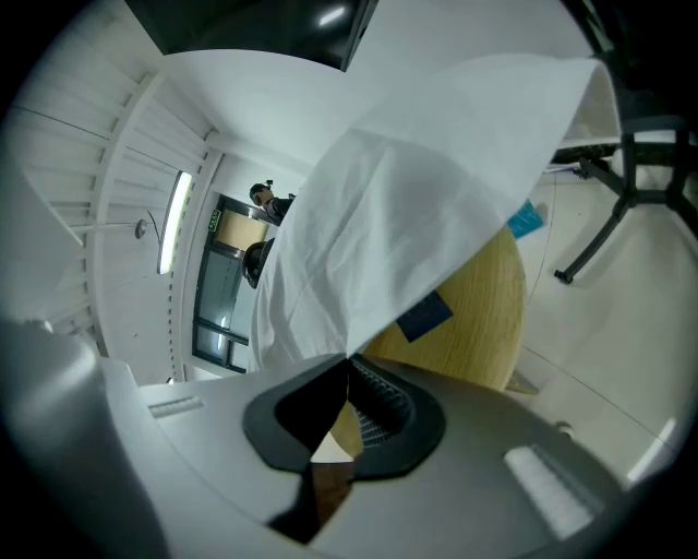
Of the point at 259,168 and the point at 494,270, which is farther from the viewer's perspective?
the point at 259,168

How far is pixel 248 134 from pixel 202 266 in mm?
2366

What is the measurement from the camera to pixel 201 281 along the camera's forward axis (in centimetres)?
250.7

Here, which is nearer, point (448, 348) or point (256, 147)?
point (448, 348)

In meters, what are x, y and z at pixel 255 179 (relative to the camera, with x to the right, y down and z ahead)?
(-1.405, -1.391, 2.090)

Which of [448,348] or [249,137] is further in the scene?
[249,137]

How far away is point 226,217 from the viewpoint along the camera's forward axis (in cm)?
241.4

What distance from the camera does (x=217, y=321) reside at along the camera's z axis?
109.38 inches

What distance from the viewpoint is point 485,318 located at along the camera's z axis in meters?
0.121

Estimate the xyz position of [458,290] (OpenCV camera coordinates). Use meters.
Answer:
(0.116, 0.020, 0.157)

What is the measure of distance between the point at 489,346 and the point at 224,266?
3.468 metres

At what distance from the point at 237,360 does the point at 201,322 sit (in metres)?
1.159

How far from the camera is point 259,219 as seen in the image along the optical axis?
2.555 meters

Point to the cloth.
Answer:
(414, 218)

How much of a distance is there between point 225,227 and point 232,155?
121.2 centimetres

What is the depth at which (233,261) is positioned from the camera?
2621 mm

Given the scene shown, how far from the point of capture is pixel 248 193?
212.9 centimetres

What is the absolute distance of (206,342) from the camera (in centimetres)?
278.8

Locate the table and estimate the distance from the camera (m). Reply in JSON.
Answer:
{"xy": [479, 317], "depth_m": 0.127}
